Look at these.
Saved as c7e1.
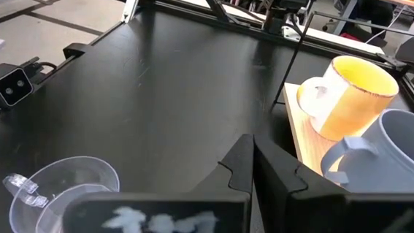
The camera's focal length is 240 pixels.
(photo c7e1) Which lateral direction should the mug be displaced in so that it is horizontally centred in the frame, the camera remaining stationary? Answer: left
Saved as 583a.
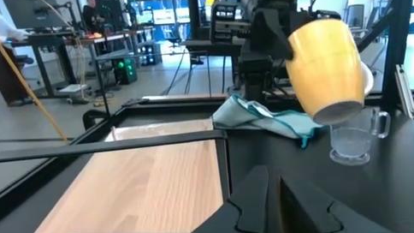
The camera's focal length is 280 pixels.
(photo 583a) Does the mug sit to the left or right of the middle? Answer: right
